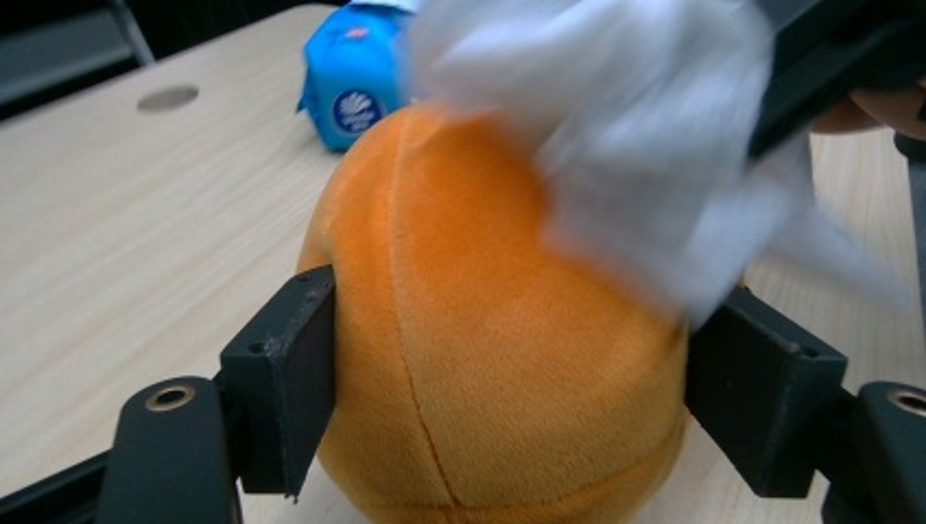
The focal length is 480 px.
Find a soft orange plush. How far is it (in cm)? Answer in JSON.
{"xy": [509, 420], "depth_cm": 7.0}
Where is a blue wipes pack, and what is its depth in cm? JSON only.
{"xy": [359, 88], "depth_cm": 28.0}
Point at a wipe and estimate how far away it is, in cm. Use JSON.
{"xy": [621, 81], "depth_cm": 5.9}
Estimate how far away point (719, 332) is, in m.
0.081
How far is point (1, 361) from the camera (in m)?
0.210
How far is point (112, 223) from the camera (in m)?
0.277
